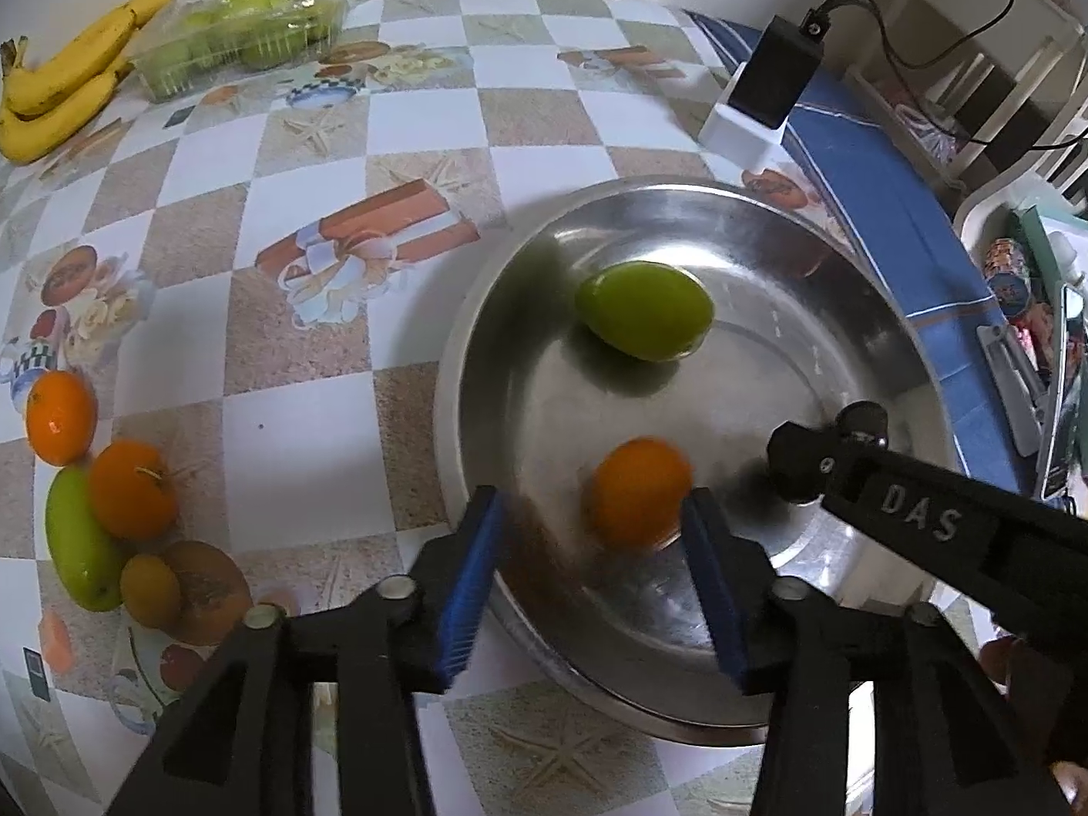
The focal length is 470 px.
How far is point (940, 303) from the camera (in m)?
0.280
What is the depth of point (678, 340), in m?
0.177
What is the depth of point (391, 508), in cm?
14.9
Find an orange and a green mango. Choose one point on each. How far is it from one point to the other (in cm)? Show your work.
Orange: pixel (637, 489), depth ≈ 13.6 cm
Green mango: pixel (654, 312), depth ≈ 17.3 cm
Difference in the image plane ≈ 5.8 cm
Depth difference = 17.3 − 13.6 = 3.7 cm
Straight-line distance = √(difference in the image plane² + depth difference²) = √(5.8² + 3.7²) = 6.9 cm
